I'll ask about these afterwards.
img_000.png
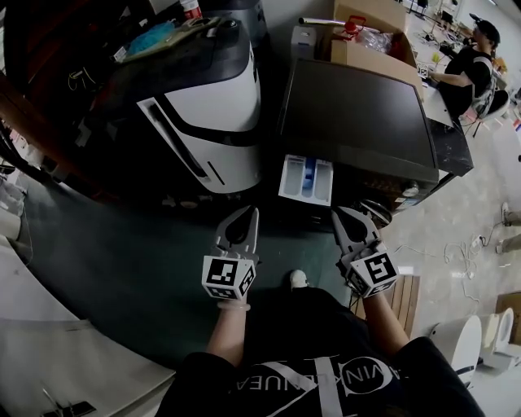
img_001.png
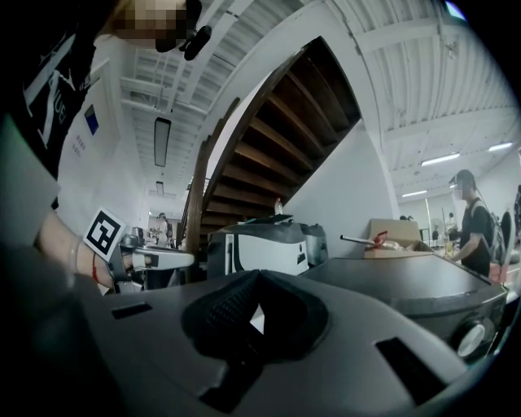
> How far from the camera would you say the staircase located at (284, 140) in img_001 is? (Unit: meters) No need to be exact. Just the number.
1.3
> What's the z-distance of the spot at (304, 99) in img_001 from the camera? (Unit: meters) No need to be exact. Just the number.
1.0
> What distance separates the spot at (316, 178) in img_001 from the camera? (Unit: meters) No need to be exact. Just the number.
1.8
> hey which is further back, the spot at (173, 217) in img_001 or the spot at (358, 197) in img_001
spot at (173, 217) in img_001
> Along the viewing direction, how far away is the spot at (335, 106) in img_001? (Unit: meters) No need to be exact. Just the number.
1.1
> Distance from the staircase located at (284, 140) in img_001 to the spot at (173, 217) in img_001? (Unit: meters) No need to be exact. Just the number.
5.3
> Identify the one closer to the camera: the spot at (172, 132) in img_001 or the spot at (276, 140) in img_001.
spot at (276, 140) in img_001
